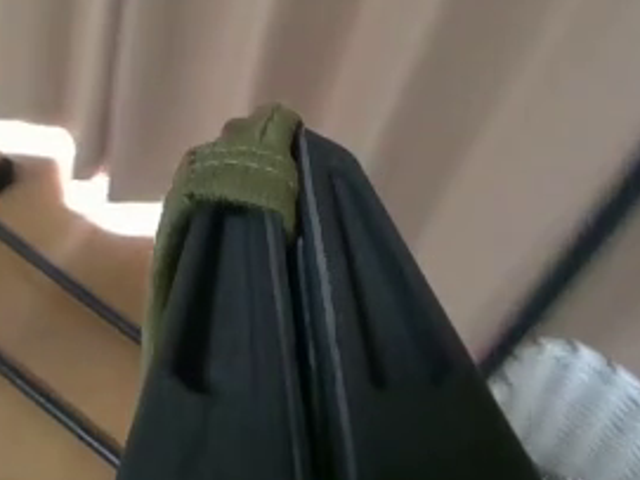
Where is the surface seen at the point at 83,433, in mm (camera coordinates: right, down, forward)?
(-285, 233, 912)

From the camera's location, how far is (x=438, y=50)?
0.83 m

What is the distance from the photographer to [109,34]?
100.0 centimetres

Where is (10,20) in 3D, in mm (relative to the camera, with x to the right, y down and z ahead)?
(-439, -312, 1025)

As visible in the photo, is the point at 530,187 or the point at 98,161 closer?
the point at 530,187

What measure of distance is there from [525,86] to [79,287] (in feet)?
2.07

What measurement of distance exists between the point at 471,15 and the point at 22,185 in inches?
27.93

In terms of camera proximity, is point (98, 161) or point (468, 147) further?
point (98, 161)

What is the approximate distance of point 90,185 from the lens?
1.16 metres

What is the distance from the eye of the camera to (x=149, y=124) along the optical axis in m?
1.04

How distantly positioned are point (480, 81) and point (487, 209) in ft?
0.55

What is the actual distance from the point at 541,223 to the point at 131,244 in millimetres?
573

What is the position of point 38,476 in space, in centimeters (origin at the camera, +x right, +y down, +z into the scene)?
(-32.9, 27.6, 88.0)

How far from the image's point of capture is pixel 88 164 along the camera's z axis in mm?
1161

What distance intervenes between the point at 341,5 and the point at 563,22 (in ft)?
0.75

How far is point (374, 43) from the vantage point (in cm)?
86.3

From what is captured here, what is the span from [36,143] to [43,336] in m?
0.34

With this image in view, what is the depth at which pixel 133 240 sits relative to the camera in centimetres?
113.1

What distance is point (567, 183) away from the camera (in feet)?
2.82

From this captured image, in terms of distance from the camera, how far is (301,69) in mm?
899
